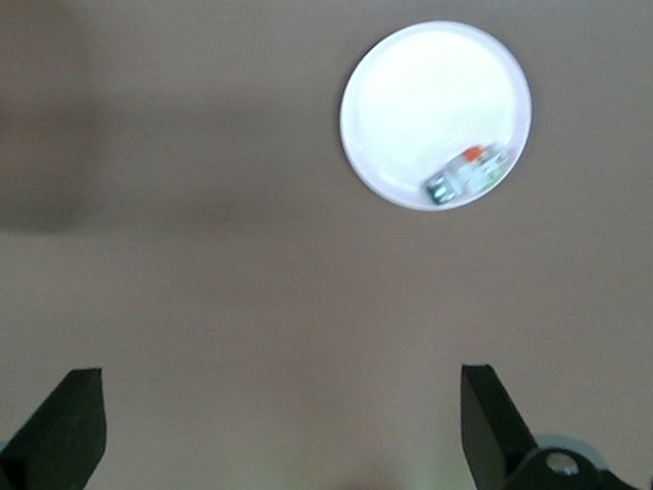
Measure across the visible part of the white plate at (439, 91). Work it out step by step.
True size ≈ 18.8 cm
Edge pixels: (366, 185), (504, 47)
Size in the image = √((504 − 366)² + (185 − 47)²) = 195 px
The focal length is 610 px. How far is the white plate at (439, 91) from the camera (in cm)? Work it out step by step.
Distance from the camera = focal length × true size / size in the image = 610 × 18.8 / 195 = 58.8 cm
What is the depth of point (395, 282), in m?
0.65
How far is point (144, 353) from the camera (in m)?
0.67
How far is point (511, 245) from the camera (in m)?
0.64
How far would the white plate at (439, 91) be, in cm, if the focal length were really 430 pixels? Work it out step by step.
Distance from the camera = focal length × true size / size in the image = 430 × 18.8 / 195 = 41.5 cm
